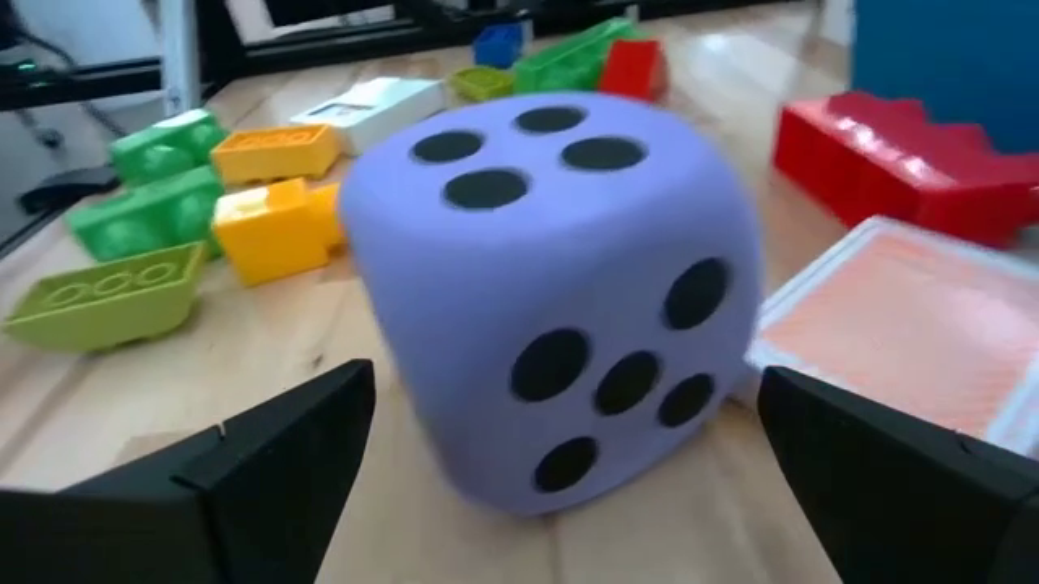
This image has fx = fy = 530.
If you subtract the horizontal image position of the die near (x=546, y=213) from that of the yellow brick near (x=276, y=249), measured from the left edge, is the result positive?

no

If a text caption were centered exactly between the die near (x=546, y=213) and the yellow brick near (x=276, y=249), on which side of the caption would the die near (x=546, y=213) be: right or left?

right

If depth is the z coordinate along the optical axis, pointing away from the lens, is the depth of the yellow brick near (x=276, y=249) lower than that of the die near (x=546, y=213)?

no

